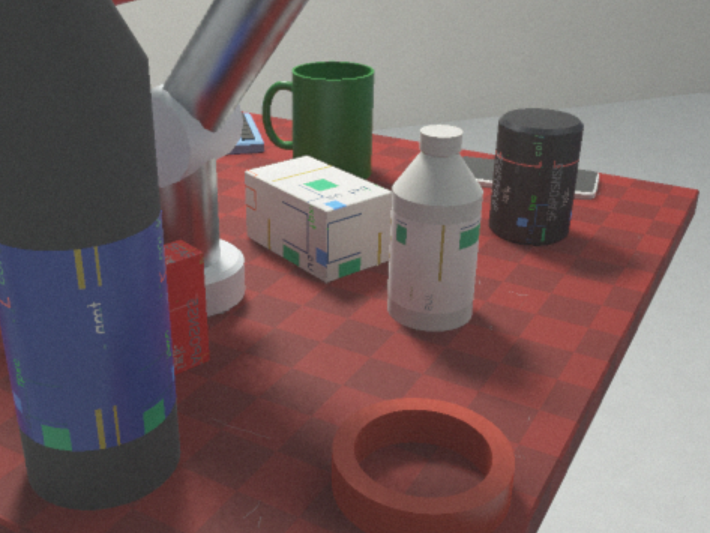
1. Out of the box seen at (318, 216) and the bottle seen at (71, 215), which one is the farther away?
the box
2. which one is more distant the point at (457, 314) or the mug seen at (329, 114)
the mug seen at (329, 114)
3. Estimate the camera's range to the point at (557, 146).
73.1 centimetres
